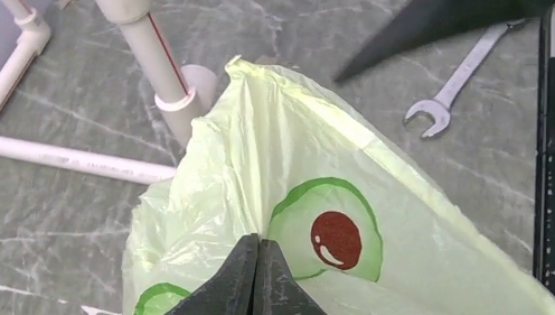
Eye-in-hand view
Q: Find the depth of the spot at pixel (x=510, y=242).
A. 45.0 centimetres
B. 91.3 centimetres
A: A
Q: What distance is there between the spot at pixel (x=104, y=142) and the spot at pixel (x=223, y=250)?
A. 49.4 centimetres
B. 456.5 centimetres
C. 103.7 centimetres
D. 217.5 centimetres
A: A
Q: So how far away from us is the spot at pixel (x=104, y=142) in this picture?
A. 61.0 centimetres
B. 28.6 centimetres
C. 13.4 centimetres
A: A
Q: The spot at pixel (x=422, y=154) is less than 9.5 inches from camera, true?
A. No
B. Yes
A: A
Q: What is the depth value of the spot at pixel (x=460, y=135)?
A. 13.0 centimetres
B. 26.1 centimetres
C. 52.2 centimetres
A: C
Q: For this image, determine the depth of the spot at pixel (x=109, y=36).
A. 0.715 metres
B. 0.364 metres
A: A
